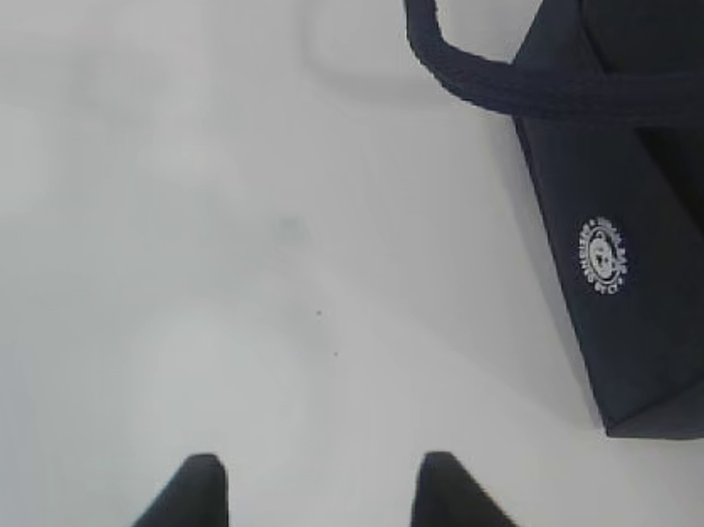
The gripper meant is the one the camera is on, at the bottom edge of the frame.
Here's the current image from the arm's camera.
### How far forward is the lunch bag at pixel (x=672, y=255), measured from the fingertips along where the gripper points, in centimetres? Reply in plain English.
The approach depth from the fingertips to the lunch bag at pixel (x=672, y=255) is about 20 cm.

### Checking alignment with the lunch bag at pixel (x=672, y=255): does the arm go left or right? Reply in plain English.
Aligning the TCP with the lunch bag at pixel (x=672, y=255) requires a shift to the right.

